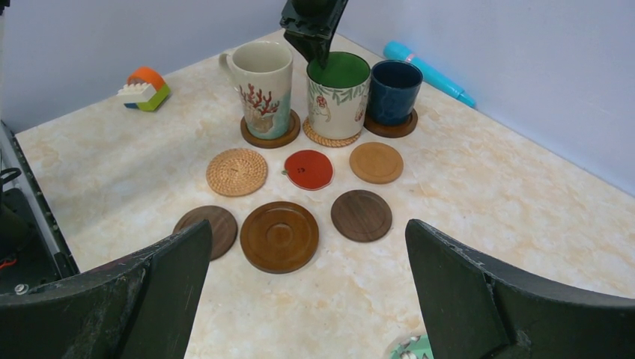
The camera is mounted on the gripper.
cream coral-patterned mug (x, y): (264, 85)
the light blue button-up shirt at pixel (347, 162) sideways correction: not visible
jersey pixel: jersey not visible
